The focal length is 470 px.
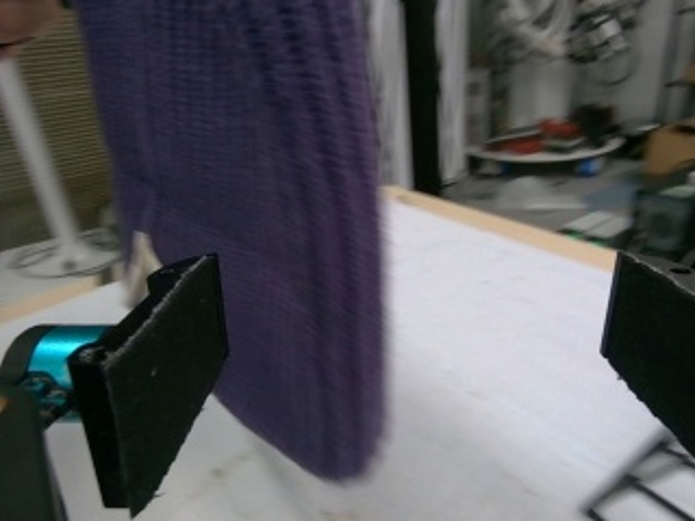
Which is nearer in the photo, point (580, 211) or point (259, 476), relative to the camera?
point (259, 476)

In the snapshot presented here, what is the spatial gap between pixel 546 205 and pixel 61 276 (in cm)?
223.6

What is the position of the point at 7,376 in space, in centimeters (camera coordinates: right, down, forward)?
(-4.9, 1.7, 6.9)

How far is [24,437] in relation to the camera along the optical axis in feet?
0.171

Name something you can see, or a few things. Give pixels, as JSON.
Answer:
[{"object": "hanging beanie", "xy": [253, 196]}]

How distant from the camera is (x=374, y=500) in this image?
0.792 feet

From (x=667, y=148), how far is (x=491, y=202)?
83.9cm

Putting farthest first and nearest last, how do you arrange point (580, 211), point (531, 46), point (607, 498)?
point (531, 46)
point (580, 211)
point (607, 498)

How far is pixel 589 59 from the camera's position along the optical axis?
2.542 m

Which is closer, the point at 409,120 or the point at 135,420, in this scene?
the point at 135,420

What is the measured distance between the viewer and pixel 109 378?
6.2 centimetres

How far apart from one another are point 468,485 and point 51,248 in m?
2.604

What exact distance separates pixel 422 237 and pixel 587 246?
0.593 feet

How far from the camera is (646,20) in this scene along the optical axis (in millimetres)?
2683

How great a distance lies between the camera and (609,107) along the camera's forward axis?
2944 millimetres

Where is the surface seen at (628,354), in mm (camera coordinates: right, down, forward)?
(58, 19, 94)

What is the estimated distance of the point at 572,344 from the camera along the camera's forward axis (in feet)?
1.091

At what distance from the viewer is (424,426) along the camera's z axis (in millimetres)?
282
